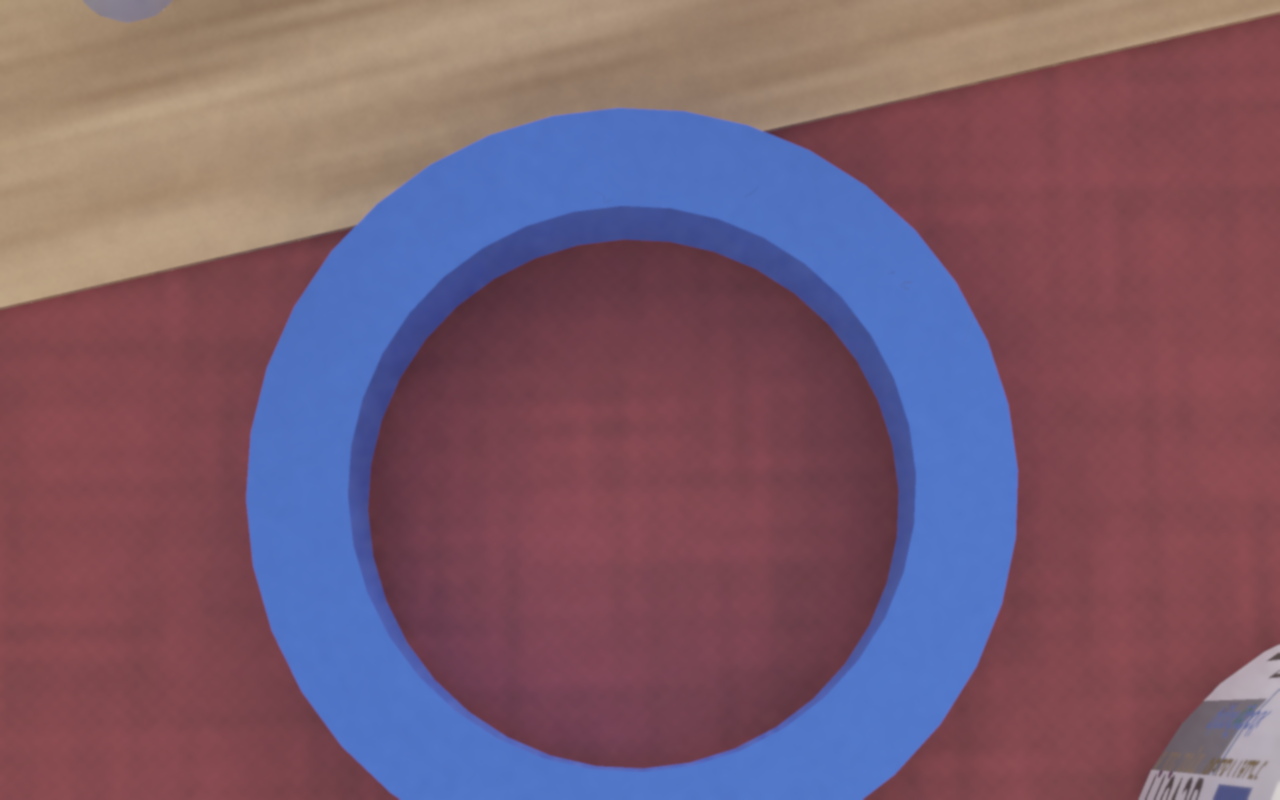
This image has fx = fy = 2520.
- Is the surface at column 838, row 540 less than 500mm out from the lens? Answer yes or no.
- yes
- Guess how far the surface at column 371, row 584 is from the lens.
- 345mm
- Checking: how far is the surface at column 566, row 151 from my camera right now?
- 343mm
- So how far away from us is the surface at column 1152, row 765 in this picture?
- 358mm
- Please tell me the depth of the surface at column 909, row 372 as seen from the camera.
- 339mm
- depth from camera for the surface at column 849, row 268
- 341mm
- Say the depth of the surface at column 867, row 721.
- 333mm
